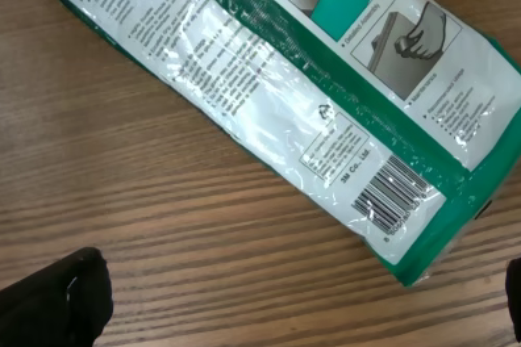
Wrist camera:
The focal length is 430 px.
**Holding the gripper in place, does the package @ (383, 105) have to shift left to align with it horizontally? Answer yes or no.**
yes

**If we drive the gripper forward 0.3 m, do the fingertips go past the point where they'd be even with the barcode? Answer yes or no.**
yes

**Give the sideways direction in the photo in which the barcode must be moved to align with the gripper.**
left

**When the barcode is moved to the package, is the motion up or down in the image?**
up

